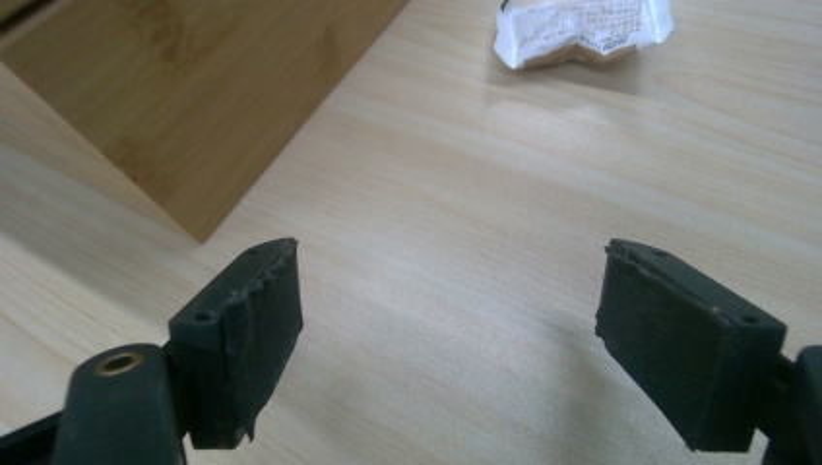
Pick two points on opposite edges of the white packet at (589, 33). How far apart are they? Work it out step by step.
Actual size ~ 5.9 cm
Edges: (499, 33), (669, 33)
Size in pixels = 669 - 499 = 170 px
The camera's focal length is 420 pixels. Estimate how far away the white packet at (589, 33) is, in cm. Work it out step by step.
Distance = focal length * actual size / size in pixels = 420 * 5.9 / 170 = 14.6 cm
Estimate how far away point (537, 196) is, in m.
0.140
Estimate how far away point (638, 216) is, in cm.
13.3
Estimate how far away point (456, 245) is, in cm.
13.3
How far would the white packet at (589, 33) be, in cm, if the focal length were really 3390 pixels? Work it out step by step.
Distance = focal length * actual size / size in pixels = 3390 * 5.9 / 170 = 117.7 cm
